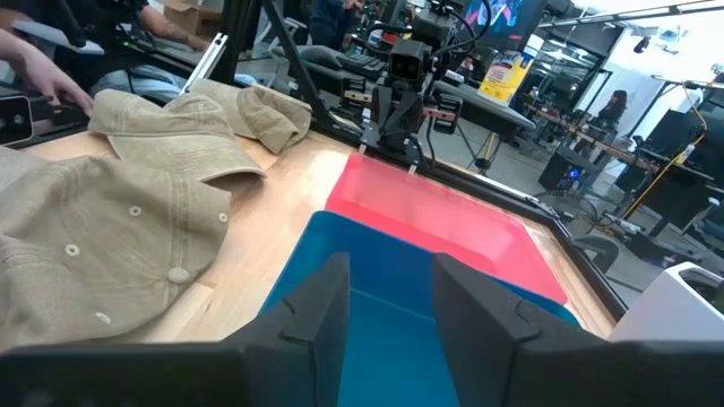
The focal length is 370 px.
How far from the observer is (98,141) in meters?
0.43

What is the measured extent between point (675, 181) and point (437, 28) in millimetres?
3972

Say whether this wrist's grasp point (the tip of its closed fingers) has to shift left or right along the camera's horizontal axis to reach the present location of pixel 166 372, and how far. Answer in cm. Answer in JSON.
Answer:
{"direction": "left", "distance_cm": 2.9}

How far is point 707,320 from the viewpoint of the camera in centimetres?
26.9

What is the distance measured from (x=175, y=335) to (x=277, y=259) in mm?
124

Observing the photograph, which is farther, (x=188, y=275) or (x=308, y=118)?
(x=308, y=118)

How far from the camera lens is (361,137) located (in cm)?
75.9

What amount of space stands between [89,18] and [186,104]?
0.45 m

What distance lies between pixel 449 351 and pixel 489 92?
119.4 cm

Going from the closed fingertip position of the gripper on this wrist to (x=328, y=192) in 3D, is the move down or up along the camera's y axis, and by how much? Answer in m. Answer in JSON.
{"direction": "up", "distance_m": 0.036}

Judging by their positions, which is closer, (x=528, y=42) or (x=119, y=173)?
(x=119, y=173)

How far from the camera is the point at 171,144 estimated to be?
0.41 metres

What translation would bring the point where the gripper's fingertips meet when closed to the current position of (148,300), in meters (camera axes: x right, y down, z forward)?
(-0.159, 0.048, 0.146)

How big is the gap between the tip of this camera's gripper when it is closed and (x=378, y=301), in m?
0.27

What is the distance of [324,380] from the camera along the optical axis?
67mm

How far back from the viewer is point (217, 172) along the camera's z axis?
1.285 ft

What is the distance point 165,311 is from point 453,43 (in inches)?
22.89

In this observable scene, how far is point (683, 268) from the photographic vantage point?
33.3cm

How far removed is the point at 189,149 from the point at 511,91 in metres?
1.03

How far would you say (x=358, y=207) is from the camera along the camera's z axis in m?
0.51

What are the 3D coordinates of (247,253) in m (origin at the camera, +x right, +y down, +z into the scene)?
(-0.110, 0.048, 0.357)

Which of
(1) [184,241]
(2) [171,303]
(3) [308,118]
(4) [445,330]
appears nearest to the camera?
(4) [445,330]

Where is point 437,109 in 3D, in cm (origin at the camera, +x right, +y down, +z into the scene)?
(11.6, -14.5, 55.2)

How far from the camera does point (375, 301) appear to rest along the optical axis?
36.6 cm

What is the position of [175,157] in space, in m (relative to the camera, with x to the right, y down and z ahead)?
(-0.201, -0.052, 0.398)

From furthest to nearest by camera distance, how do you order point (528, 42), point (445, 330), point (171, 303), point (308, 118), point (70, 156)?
1. point (528, 42)
2. point (308, 118)
3. point (70, 156)
4. point (171, 303)
5. point (445, 330)
